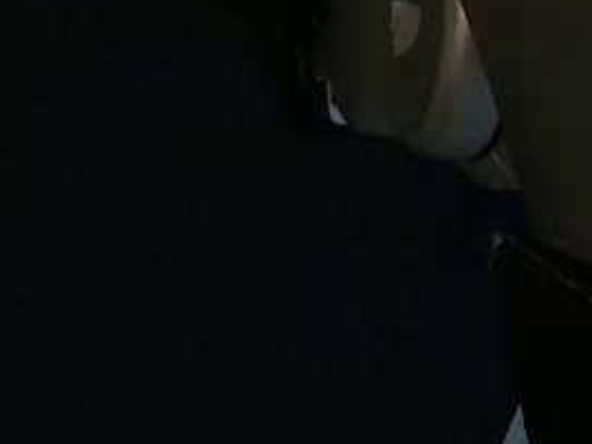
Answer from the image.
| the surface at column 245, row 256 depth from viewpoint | 67.3 cm. |
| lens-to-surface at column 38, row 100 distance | 60.3 cm. |
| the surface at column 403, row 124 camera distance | 25.7 cm. |
